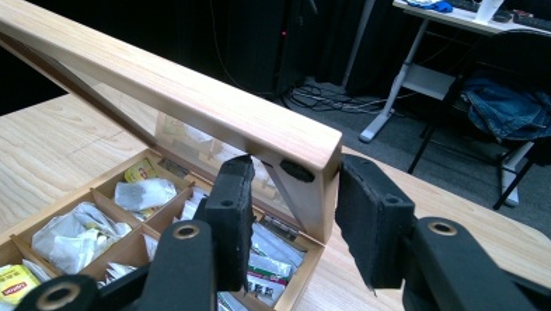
the lid at x=184, y=94 depth estimate	10 centimeters
camera depth of point x=188, y=21	149 centimeters
range to point x=269, y=62	176 centimeters
camera range to point x=171, y=238	7 centimeters
point x=356, y=46 vs point x=10, y=198 farther	point x=356, y=46
camera-to-point x=310, y=48 distance	213 centimeters
point x=330, y=53 camera distance	231 centimeters
